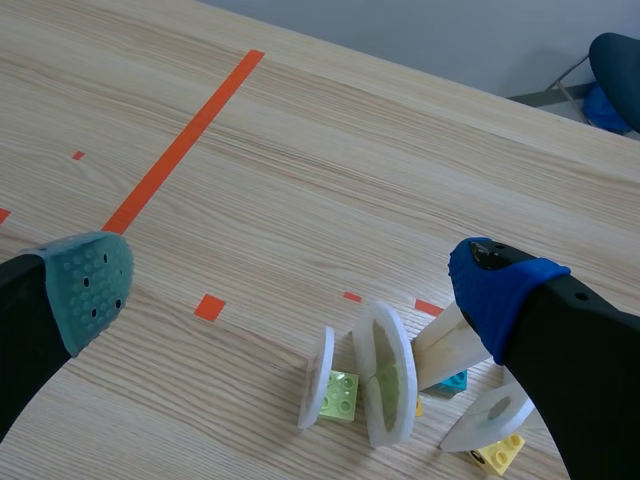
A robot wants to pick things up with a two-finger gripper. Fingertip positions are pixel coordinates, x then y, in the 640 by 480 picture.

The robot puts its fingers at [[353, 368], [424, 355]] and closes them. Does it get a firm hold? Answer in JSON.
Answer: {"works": true}

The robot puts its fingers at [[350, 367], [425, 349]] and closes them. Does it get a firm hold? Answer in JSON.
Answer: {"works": true}

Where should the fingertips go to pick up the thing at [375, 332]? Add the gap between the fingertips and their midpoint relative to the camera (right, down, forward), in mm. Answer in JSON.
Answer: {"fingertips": [[350, 373], [431, 364]], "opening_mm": 53, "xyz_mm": [42, 83, 249]}

